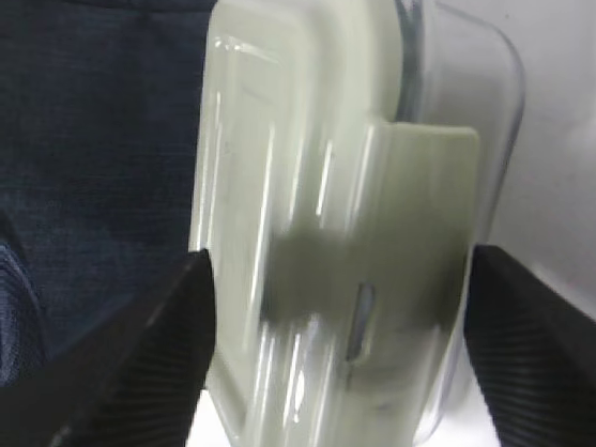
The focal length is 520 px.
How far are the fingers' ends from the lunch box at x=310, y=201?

0.021 m

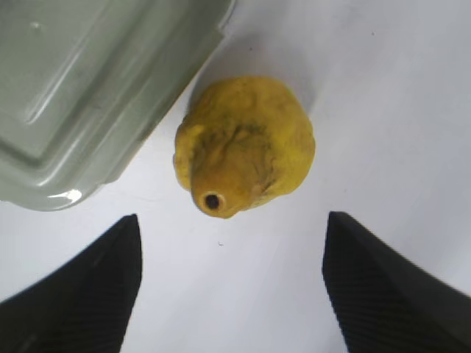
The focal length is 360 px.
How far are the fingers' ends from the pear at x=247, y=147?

0.041 m

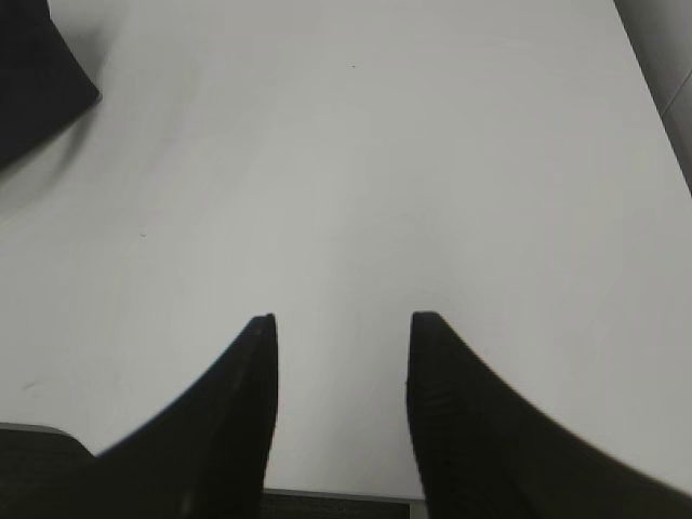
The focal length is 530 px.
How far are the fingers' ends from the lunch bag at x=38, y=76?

0.399 m

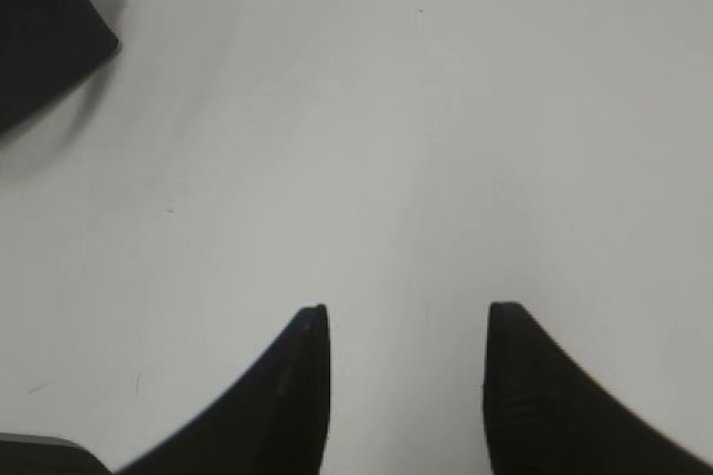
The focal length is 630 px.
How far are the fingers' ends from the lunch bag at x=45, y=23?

0.399 m

